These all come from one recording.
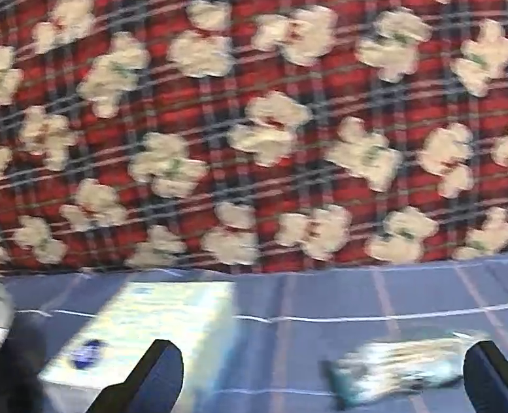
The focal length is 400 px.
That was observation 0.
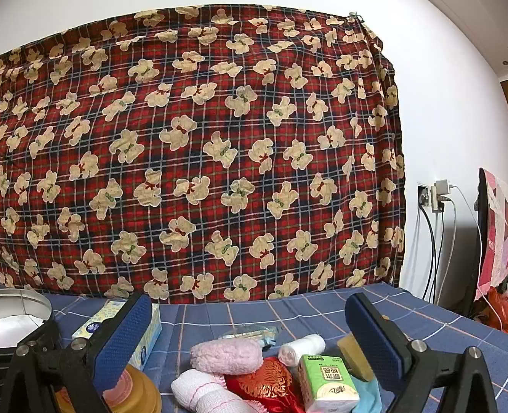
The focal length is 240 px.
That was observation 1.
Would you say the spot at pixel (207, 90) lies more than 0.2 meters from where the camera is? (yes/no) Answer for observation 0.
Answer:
Yes.
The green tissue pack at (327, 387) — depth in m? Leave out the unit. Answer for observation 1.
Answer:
0.155
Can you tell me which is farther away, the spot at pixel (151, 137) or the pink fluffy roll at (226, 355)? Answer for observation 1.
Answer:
spot at pixel (151, 137)
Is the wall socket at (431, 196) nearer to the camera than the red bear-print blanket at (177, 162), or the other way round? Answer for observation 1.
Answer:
red bear-print blanket
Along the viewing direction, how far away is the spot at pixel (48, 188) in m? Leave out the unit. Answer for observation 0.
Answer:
0.419
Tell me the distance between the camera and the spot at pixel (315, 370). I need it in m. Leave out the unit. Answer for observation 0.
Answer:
0.264
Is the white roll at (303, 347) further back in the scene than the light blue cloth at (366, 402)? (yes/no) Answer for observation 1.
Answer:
Yes.
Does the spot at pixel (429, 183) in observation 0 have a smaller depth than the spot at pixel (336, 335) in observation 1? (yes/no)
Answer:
No.
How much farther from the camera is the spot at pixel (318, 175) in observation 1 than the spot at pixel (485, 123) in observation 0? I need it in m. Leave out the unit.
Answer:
0.175
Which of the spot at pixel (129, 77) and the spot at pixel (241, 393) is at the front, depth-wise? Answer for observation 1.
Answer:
spot at pixel (241, 393)
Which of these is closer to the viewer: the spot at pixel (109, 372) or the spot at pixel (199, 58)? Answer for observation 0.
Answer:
spot at pixel (109, 372)
